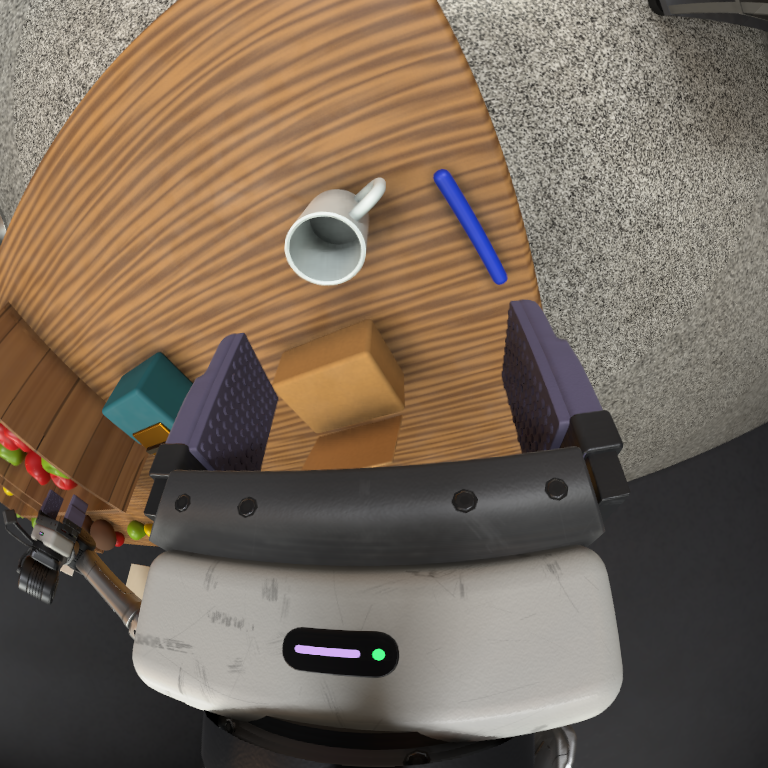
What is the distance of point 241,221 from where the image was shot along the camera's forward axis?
33.7cm

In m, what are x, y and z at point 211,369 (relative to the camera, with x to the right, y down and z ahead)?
(-0.058, -0.005, 0.109)

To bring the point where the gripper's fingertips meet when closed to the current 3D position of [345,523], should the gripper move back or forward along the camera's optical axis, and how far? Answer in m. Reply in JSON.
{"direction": "back", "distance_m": 0.070}

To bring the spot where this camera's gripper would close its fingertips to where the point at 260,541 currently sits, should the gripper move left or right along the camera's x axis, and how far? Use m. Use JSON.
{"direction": "left", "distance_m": 0.022}

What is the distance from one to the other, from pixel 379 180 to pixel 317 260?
0.10m

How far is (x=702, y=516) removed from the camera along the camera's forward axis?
6.557 ft

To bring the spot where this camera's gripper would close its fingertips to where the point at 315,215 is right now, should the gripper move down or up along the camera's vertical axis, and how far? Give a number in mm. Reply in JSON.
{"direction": "up", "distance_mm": 123}

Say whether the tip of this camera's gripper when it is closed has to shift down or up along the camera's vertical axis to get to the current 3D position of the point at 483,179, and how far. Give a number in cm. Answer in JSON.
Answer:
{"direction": "up", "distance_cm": 19.3}

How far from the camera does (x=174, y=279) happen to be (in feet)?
1.27

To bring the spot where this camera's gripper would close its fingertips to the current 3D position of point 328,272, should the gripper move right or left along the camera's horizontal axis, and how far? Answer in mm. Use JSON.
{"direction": "left", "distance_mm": 50}

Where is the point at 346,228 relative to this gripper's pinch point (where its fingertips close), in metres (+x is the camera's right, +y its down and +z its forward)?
(-0.037, -0.151, 0.211)

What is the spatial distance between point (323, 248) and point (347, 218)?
89 mm

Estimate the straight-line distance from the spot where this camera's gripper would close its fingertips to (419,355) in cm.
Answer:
35.0

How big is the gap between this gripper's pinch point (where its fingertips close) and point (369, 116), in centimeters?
27.0

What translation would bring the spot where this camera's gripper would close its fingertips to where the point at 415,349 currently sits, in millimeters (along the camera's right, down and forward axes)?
(44, -35, 338)

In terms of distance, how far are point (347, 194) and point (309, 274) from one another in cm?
9.0

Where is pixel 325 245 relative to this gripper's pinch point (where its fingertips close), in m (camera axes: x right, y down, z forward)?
(-0.060, -0.134, 0.217)

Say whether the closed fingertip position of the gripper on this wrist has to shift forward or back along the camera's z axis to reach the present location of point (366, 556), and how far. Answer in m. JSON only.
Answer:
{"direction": "back", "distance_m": 0.075}

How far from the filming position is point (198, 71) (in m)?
0.21

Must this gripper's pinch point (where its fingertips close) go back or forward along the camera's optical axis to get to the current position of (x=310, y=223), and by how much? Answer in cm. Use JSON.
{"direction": "forward", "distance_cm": 20.6}
